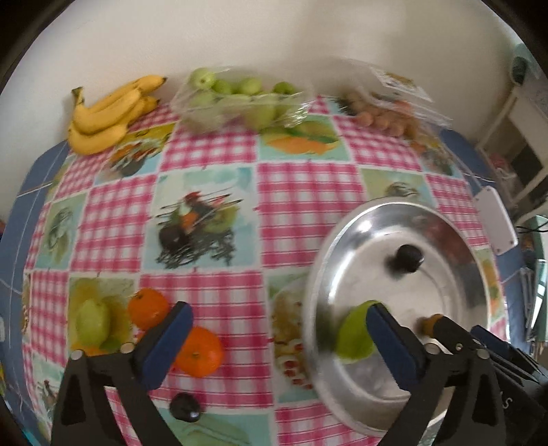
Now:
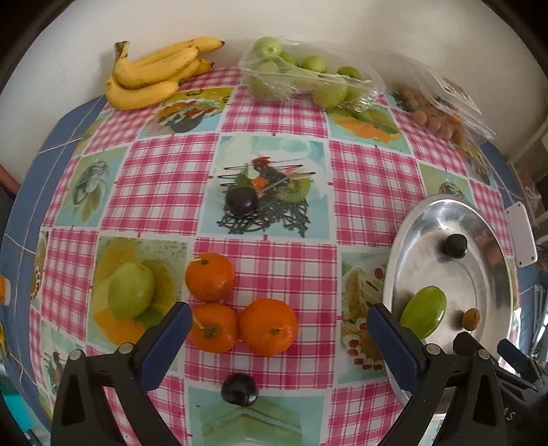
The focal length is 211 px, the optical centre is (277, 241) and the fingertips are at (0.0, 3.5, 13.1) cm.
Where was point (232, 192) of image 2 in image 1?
[162, 231]
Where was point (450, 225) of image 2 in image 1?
[401, 228]
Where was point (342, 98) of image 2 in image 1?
[271, 118]
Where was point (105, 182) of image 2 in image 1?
[71, 227]
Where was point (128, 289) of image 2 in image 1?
[89, 322]
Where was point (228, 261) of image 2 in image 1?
[160, 295]
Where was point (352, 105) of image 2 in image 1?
[281, 122]
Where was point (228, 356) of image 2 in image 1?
[173, 377]
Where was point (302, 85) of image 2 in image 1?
[229, 114]
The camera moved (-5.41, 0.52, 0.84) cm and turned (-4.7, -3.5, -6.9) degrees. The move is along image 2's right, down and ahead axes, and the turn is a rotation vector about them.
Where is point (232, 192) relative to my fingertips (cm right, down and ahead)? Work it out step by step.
Same point in image 1: (162, 231)
Lens distortion: too large to triangulate
Depth by eye ≈ 16.7 cm
Right of the camera ≈ -3.7 cm
Down from the camera ≈ -4.0 cm
From the fingertips = (right, down, depth) - fingertips = (-3.7, -4.0, 16.7) - (0.0, 3.5, 13.1) = (-3.7, -7.5, 3.6) cm
Is that point where the fingertips would close? no
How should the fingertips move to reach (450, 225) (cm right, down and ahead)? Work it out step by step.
Same point in image 1: (401, 228)
Lens distortion: too large to triangulate
Depth by eye ≈ 18.2 cm
Right of the camera ≈ 20.0 cm
Down from the camera ≈ -1.8 cm
From the fingertips = (right, down, depth) - fingertips = (20.0, -1.8, 18.2) - (0.0, 3.5, 13.1) = (20.0, -5.3, 5.1) cm
Is that point where the fingertips would close? no
